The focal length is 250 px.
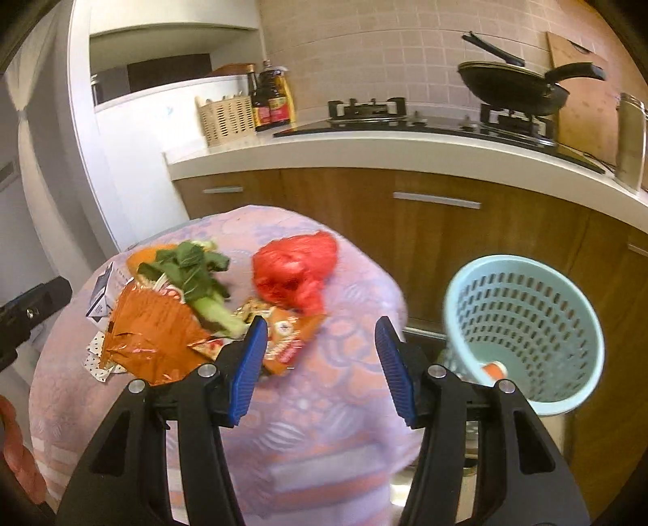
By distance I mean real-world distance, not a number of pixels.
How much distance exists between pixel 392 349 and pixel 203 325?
6.88 inches

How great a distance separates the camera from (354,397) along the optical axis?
0.157 metres

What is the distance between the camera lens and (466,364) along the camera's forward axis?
20.8 centimetres

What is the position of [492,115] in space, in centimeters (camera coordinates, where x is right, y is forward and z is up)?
(43.5, 44.2, 37.9)

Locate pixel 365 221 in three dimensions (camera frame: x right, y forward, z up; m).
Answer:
(0.078, 0.452, 0.075)

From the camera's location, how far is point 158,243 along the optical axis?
1.282 feet

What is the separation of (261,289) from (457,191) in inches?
12.65

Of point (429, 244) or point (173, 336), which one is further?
point (429, 244)

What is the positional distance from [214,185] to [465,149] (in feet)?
1.802

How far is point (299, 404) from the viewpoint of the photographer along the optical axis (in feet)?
0.517

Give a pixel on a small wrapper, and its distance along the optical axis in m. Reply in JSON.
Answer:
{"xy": [284, 340], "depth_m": 0.174}

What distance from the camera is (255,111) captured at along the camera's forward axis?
2.404ft

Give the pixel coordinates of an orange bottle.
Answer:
(492, 370)

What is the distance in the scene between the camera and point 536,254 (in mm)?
320

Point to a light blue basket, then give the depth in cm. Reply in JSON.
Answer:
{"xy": [527, 308], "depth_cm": 33.2}

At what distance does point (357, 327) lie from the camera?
0.207 meters

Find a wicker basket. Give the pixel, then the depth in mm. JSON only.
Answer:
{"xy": [227, 117], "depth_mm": 645}

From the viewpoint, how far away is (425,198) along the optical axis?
0.367m

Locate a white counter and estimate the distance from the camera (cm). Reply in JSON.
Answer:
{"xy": [405, 150], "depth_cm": 32.9}

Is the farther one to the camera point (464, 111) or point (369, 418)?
point (464, 111)

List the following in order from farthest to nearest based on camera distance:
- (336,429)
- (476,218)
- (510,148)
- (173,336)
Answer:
(476,218)
(510,148)
(173,336)
(336,429)

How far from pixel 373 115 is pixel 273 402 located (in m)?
0.629

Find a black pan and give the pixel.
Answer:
[510, 87]
